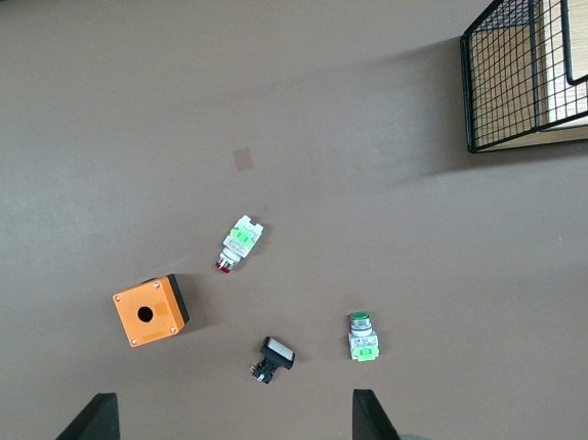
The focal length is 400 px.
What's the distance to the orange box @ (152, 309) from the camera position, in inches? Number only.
21.0
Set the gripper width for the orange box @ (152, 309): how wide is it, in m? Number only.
0.088
